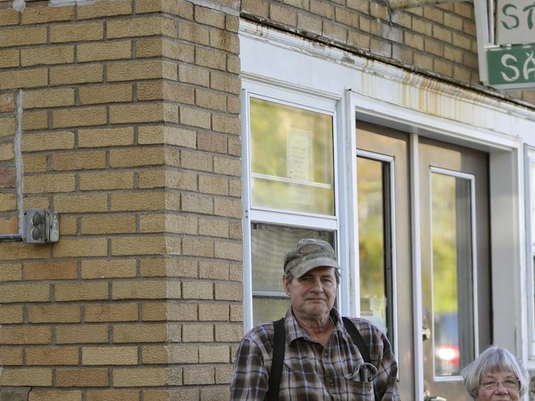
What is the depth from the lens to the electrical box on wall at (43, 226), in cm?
584.4
